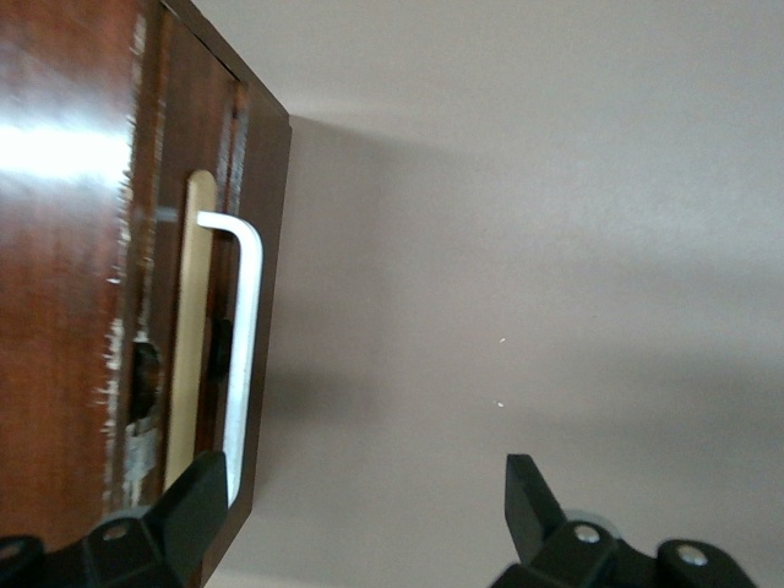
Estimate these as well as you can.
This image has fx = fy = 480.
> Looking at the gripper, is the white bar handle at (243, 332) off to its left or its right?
left
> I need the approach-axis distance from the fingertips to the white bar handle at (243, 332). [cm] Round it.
9 cm
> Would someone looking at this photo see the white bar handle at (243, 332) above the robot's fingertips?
yes
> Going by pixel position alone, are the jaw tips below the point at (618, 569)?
no
